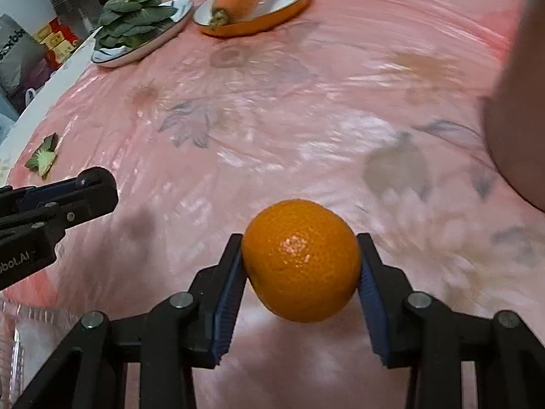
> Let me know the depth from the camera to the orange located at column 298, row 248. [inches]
~3.6 in
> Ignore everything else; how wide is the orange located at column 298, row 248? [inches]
~1.5 in
